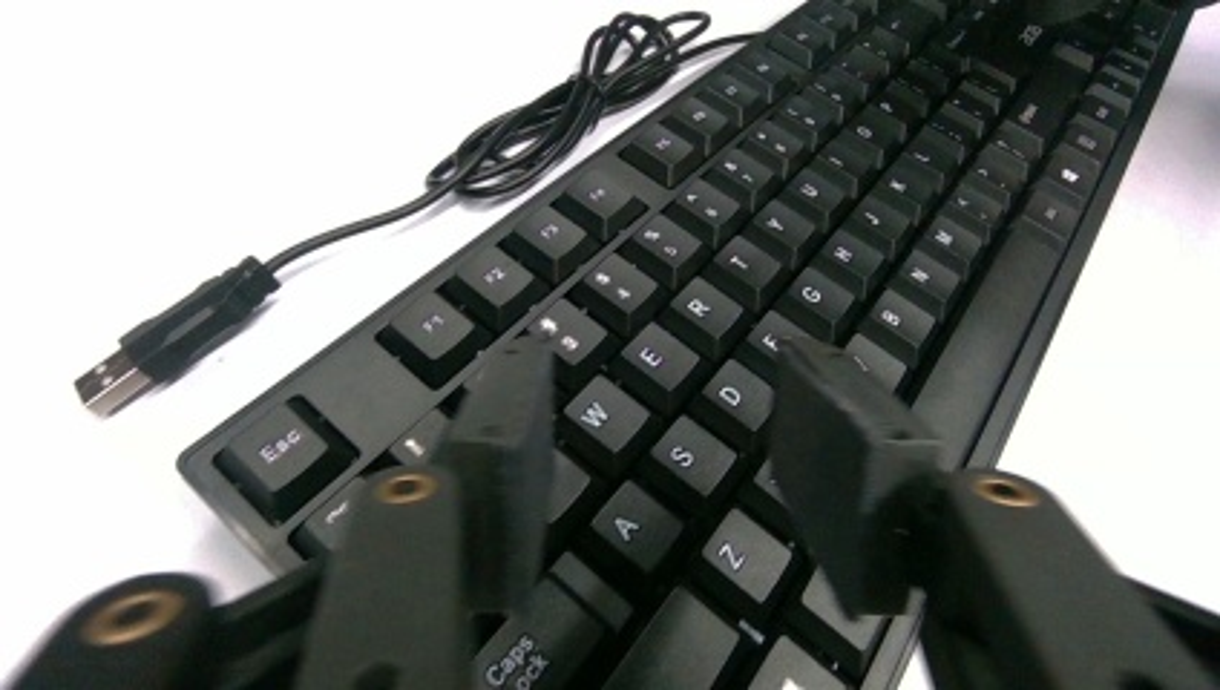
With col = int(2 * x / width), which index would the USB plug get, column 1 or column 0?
Column 0.
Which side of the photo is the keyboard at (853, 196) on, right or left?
Right.
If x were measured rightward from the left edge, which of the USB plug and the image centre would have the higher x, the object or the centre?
The centre.
